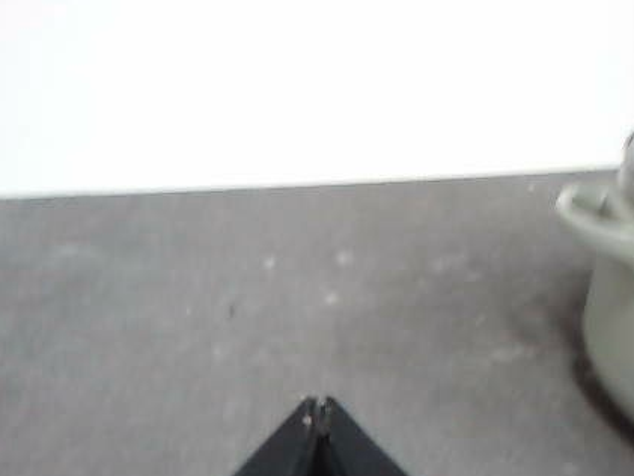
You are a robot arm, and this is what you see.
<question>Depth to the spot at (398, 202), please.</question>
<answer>It's roughly 71.4 centimeters from the lens.</answer>
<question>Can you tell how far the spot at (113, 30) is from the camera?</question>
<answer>About 70.9 centimeters from the camera.</answer>
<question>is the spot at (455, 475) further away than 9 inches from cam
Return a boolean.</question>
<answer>True</answer>
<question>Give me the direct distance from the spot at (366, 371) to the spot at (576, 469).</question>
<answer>Estimated: 13.9 centimeters.</answer>
